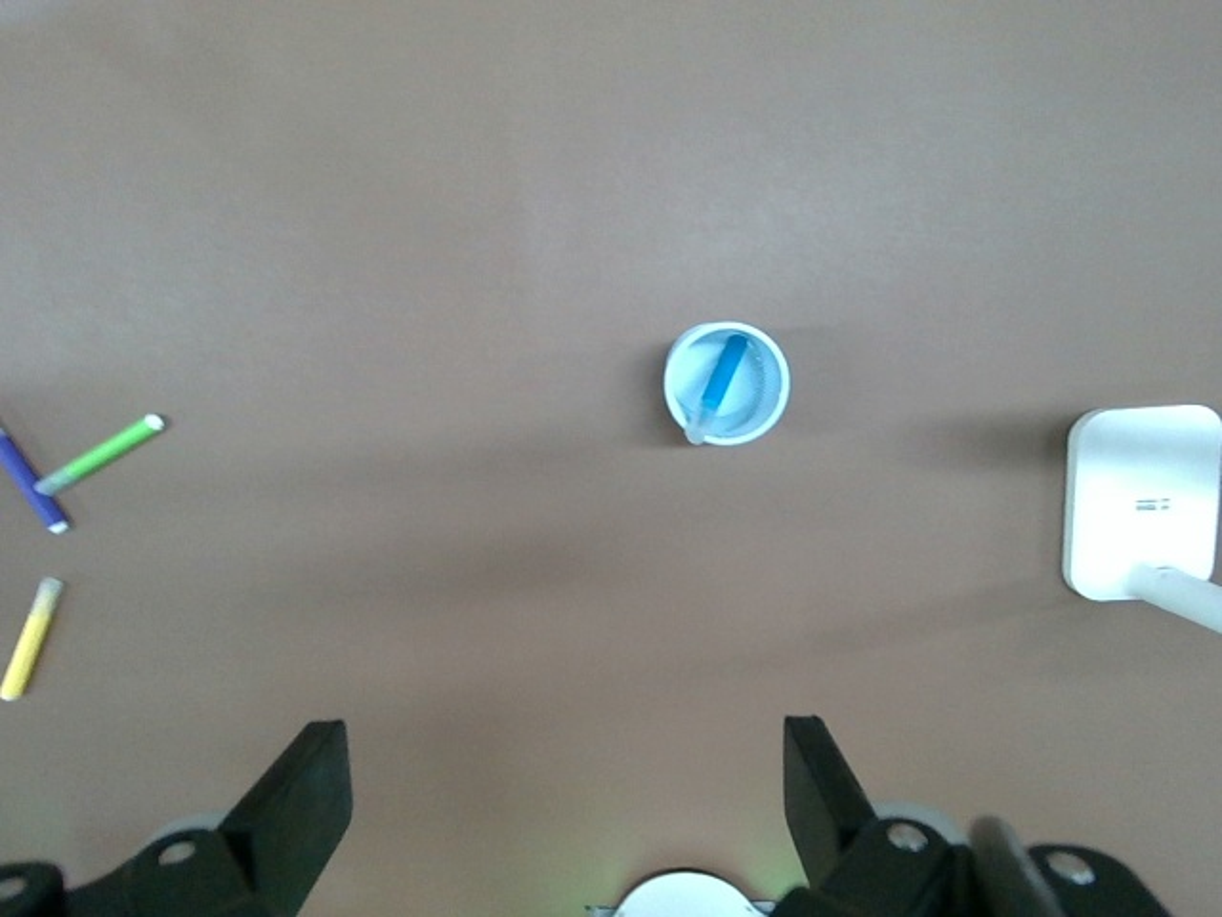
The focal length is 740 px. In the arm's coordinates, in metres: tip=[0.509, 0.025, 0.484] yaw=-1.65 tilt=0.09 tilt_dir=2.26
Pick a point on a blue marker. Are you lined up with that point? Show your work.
Blue marker: at (736, 344)
Spot straight below the gripper: (633, 431)
Offset right in the image ≈ 0.081 m
Offset up in the image ≈ 0.074 m
Image right, in the arm's axes = (cos(yaw), sin(yaw)) = (cos(-1.65), sin(-1.65)) = (-0.079, -0.997)
Image up, in the arm's axes = (-sin(yaw), cos(yaw)) = (0.997, -0.079)
Move = offset right × image right + offset up × image up = 0.081 × (-0.079, -0.997) + 0.074 × (0.997, -0.079) = (0.067, -0.087) m
New position = tip + move = (0.509, 0.025) + (0.067, -0.087) = (0.576, -0.062) m
Distance to move = √(0.067² + (-0.087)²) = 0.110 m
Lined up (within 0.02 m)? 0.110 ≥ 0.02, so no
